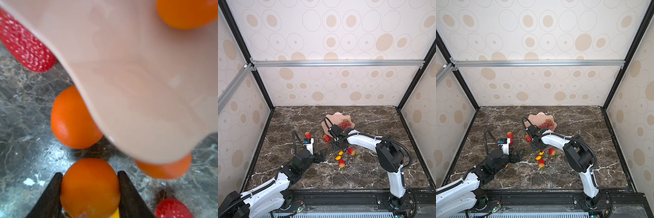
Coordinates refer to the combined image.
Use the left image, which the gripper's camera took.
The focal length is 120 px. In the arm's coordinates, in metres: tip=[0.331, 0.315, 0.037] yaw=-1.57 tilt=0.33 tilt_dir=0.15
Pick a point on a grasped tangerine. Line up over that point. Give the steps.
Grasped tangerine: pixel (90, 189)
Where the gripper would land: (89, 178)
Gap right in the picture ≈ 0.002 m
Gap up in the picture ≈ 0.009 m (measured in the arm's xy plane; from this camera angle, the point appears below the landing spot)
Picture right, in the arm's axes = (cos(yaw), sin(yaw)) = (cos(-1.57), sin(-1.57)) = (0.001, -1.000)
Picture up, in the arm's axes = (-sin(yaw), cos(yaw)) = (1.000, 0.001)
Move = gap right × picture right + gap up × picture up = 0.002 × (0.001, -1.000) + 0.009 × (1.000, 0.001) = (0.009, -0.002) m
New position = tip + move = (0.331, 0.315) + (0.009, -0.002) = (0.340, 0.313) m
Distance to move = √(0.009² + (-0.002)²) = 0.009 m
Lined up already (within 0.02 m)? 0.009 < 0.02, so yes
